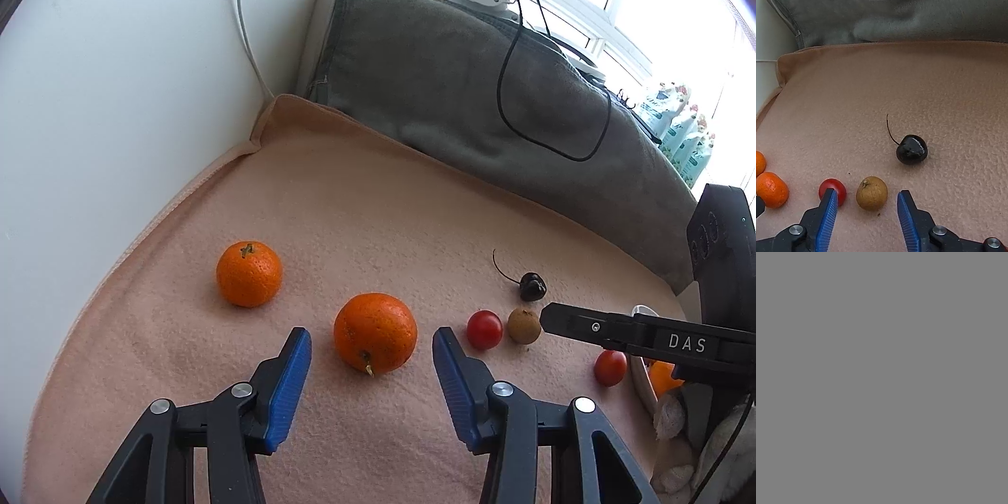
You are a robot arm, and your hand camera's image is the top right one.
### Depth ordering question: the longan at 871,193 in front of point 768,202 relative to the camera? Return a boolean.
true

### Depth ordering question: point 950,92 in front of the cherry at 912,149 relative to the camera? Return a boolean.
false

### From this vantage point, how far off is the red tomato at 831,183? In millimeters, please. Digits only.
152

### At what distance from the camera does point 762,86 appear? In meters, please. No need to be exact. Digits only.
0.29

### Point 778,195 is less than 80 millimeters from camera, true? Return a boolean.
false

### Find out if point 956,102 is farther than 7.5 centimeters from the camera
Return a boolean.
true

